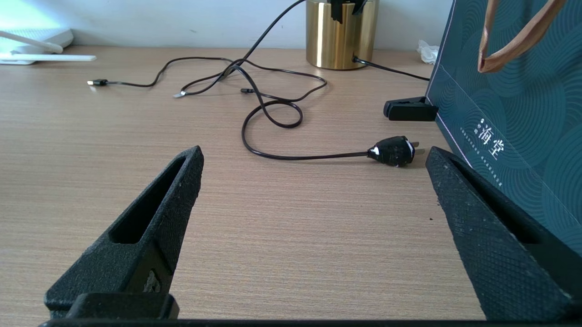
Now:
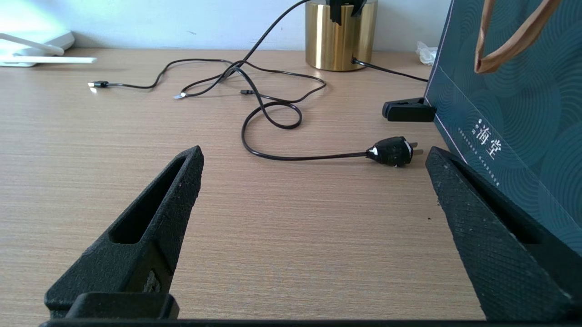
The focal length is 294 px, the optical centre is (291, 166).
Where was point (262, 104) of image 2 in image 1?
[262, 103]
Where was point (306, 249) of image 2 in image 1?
[307, 249]
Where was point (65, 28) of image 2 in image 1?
[64, 26]
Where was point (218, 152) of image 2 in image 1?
[219, 151]
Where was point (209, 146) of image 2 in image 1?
[209, 145]
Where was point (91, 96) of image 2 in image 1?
[90, 94]
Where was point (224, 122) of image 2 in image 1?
[224, 121]
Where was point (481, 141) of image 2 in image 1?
[483, 141]
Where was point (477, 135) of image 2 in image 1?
[479, 135]
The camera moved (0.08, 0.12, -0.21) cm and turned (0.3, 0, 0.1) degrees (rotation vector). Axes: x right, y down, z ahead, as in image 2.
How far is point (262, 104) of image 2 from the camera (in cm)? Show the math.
Match in image 1: (262, 103)
Lens distortion: small
Corrected for the turn = (262, 103) rotated by (-0.3, 0, -0.1) degrees = (262, 105)
Shift in y = 105 - 104 = 1 px, too small to triangulate
Estimated depth ≈ 38.4 cm
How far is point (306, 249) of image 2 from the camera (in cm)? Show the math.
Match in image 1: (307, 249)
Lens distortion: small
Corrected for the turn = (307, 249) rotated by (-0.3, 0, -0.1) degrees = (307, 251)
Shift in y = 251 - 249 = 2 px, too small to triangulate
Estimated depth ≈ 22.7 cm
